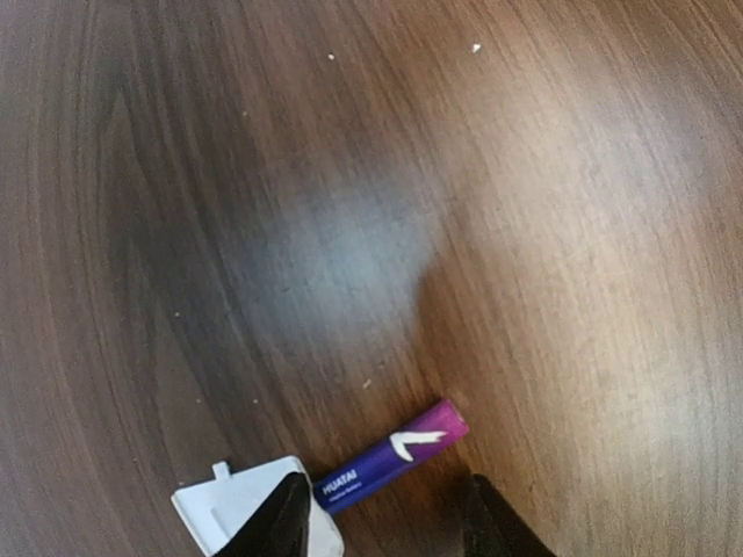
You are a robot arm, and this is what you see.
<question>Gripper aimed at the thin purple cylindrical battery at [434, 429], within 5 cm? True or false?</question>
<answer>true</answer>
